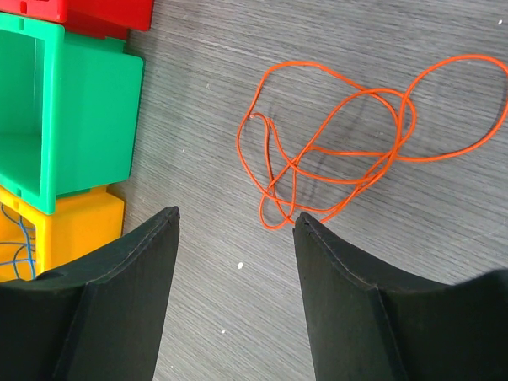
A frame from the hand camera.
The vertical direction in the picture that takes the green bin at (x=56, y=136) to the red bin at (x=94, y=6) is up.
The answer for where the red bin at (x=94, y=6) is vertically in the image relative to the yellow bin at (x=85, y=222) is up.
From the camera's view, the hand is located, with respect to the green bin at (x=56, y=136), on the right.
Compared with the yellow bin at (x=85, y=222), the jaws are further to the right in the image.
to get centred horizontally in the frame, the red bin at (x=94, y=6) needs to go right.
